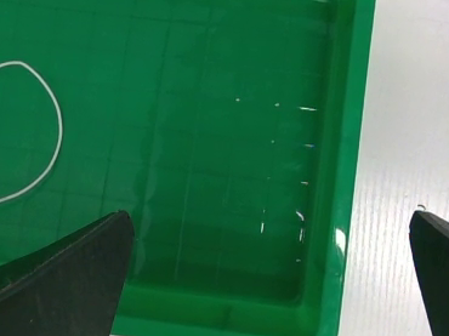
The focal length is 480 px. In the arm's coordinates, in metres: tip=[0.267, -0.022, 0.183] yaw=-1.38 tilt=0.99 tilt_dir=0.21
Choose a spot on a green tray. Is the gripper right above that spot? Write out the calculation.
Green tray: pixel (197, 41)
Where the gripper would land: (280, 219)
Offset right in the image ≈ -0.058 m
Offset up in the image ≈ 0.123 m
Image right, in the arm's axes = (cos(yaw), sin(yaw)) = (cos(-1.38), sin(-1.38)) = (0.190, -0.982)
Image up, in the arm's axes = (-sin(yaw), cos(yaw)) = (0.982, 0.190)
Move = offset right × image right + offset up × image up = -0.058 × (0.190, -0.982) + 0.123 × (0.982, 0.190) = (0.110, 0.080) m
Goal = tip + move = (0.267, -0.022) + (0.110, 0.080) = (0.377, 0.058) m
Length of the move = √(0.110² + 0.080²) = 0.136 m
Lined up (within 0.02 m)? 0.136 ≥ 0.02, so no
